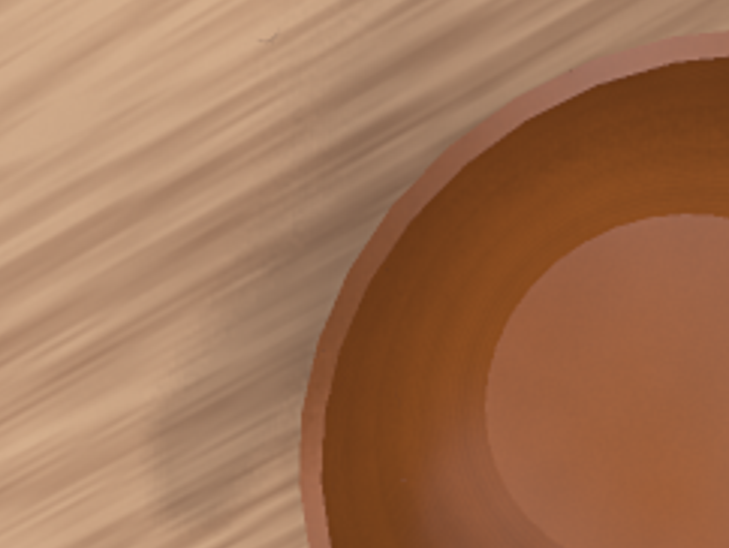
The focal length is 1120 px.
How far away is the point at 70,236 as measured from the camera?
17.8 centimetres

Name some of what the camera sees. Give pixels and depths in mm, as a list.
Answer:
- bowl [721,417]: 176 mm

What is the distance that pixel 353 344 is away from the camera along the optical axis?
0.15 metres

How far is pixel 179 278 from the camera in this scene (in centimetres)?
17.8

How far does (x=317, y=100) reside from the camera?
172 millimetres

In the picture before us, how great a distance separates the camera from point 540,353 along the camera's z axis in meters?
0.17

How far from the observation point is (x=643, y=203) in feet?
0.55

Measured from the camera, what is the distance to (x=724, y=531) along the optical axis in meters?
0.18
